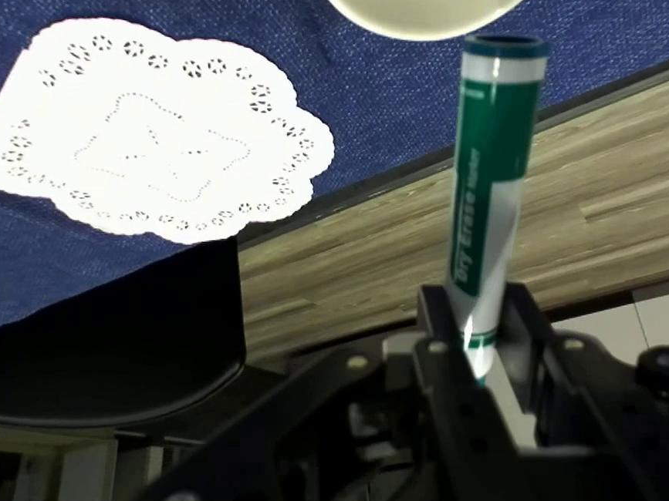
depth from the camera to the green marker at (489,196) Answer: approximately 133 mm
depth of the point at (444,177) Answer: approximately 1967 mm
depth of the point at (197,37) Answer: approximately 348 mm
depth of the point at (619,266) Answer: approximately 2639 mm
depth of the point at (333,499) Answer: approximately 111 mm
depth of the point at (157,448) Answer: approximately 4788 mm
